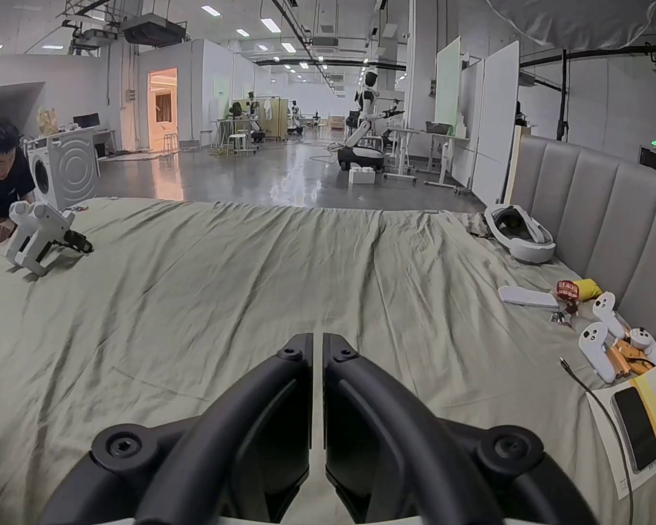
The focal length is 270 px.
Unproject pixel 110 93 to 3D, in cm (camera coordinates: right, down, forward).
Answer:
(-557.1, -409.0, 445.6)

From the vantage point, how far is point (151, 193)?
288.1 cm

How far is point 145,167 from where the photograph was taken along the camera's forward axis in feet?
13.565

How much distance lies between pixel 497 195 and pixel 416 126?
3232 mm

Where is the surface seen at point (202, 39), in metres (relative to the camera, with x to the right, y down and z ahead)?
(-3.126, -5.433, 4.678)

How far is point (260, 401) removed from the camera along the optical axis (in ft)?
0.227

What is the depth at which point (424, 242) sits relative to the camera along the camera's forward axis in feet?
2.444

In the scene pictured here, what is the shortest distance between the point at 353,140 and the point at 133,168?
13.412 feet

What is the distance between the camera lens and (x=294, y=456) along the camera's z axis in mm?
81

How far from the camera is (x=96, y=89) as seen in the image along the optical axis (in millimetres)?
4214

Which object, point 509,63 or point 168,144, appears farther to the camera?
point 168,144

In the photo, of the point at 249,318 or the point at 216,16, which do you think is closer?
the point at 249,318

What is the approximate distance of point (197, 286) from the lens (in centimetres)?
50.5

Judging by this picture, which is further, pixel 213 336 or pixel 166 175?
pixel 166 175

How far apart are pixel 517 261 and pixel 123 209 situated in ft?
4.459

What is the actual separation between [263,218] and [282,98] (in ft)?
20.993

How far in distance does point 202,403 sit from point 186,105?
292.49 inches

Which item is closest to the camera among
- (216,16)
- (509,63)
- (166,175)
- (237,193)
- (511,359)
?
(511,359)

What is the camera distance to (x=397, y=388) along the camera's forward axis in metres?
0.072

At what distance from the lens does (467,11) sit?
371.3 centimetres

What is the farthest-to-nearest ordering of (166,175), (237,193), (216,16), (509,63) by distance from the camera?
(216,16), (166,175), (237,193), (509,63)

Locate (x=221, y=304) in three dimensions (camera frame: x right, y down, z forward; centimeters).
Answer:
(-19.2, 7.9, 46.8)

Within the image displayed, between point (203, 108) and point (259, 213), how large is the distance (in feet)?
21.280
